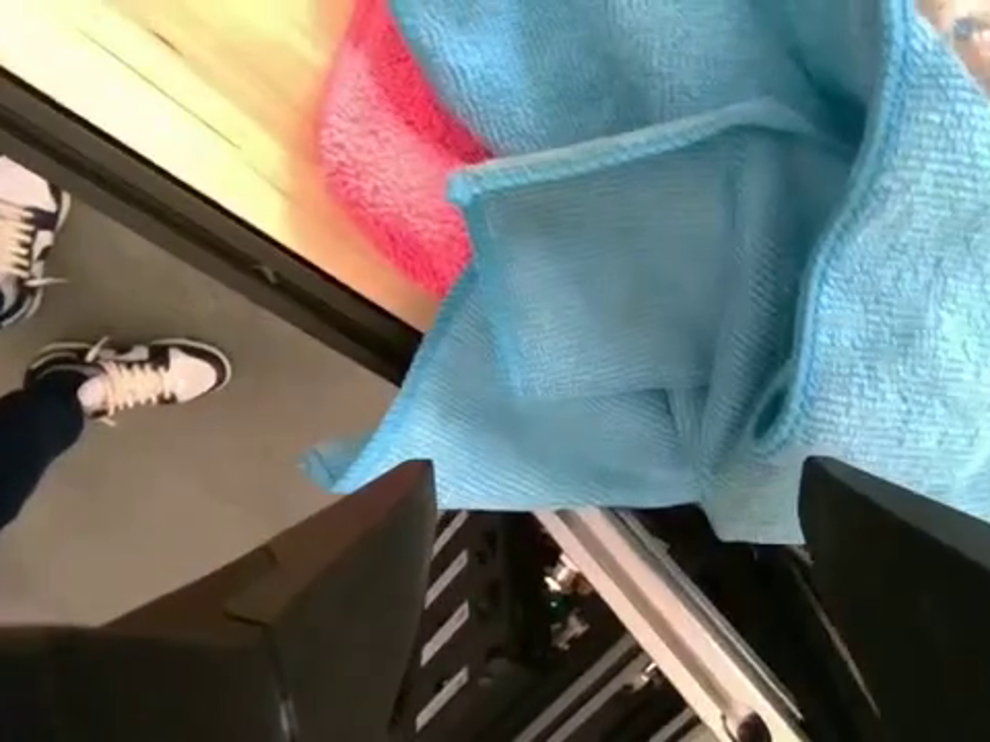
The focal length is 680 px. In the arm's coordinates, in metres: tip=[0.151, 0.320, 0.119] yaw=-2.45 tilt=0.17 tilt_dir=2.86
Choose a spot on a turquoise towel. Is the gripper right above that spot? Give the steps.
Turquoise towel: at (716, 268)
Going straight down, the gripper lands at: (576, 293)
Offset right in the image: about 0.038 m
Offset up in the image: about 0.005 m
Image right, in the arm's axes = (cos(yaw), sin(yaw)) = (cos(-2.45), sin(-2.45)) = (-0.770, -0.638)
Image up, in the arm's axes = (-sin(yaw), cos(yaw)) = (0.638, -0.770)
Move = offset right * image right + offset up * image up = 0.038 * (-0.770, -0.638) + 0.005 * (0.638, -0.770) = (-0.026, -0.028) m
Target = tip + move = (0.151, 0.320) + (-0.026, -0.028) = (0.125, 0.292) m
Length of the move = sqrt((-0.026)^2 + (-0.028)^2) = 0.038 m
Lined up (within 0.02 m)? 0.038 >= 0.02, so no
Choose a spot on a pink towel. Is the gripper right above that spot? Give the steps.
Pink towel: at (376, 145)
Going straight down, the gripper lands at: (576, 293)
Offset right in the image: about -0.055 m
Offset up in the image: about 0.032 m
Image right, in the arm's axes = (cos(yaw), sin(yaw)) = (cos(-2.45), sin(-2.45)) = (-0.770, -0.638)
Image up, in the arm's axes = (-sin(yaw), cos(yaw)) = (0.638, -0.770)
Move = offset right * image right + offset up * image up = -0.055 * (-0.770, -0.638) + 0.032 * (0.638, -0.770) = (0.063, 0.010) m
Target = tip + move = (0.151, 0.320) + (0.063, 0.010) = (0.214, 0.330) m
Length of the move = sqrt(0.063^2 + 0.010^2) = 0.064 m
Lined up (within 0.02 m)? 0.064 >= 0.02, so no
